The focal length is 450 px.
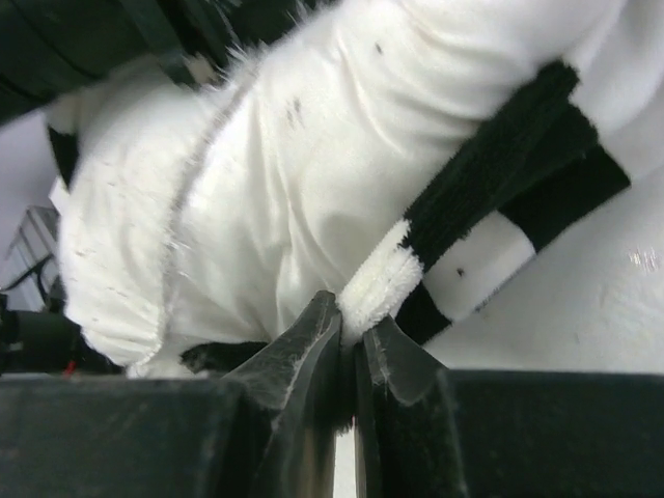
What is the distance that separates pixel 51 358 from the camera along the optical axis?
0.464 metres

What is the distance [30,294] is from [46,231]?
85 millimetres

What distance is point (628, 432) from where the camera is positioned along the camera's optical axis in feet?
0.100

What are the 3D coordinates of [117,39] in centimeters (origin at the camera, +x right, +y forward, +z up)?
(-7.9, 16.9, 7.8)

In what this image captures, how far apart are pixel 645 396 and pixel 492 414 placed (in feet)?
0.037

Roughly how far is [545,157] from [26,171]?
2.384 ft

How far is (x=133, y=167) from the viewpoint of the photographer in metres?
0.183

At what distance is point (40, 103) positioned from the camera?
0.602ft

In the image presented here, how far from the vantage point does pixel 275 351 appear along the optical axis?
94 mm

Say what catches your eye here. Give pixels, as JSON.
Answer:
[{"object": "pillowcase", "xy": [499, 176]}, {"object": "pillow", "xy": [282, 176]}]

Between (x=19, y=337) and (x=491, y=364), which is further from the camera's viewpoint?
(x=19, y=337)

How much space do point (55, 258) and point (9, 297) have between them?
0.150 meters

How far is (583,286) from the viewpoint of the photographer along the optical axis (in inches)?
7.97

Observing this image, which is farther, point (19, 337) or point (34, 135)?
point (34, 135)

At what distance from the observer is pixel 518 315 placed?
21.9 cm

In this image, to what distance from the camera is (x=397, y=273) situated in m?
0.112

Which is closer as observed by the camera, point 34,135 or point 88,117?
point 88,117

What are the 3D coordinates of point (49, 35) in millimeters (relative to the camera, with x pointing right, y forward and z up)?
(-101, 164, 76)
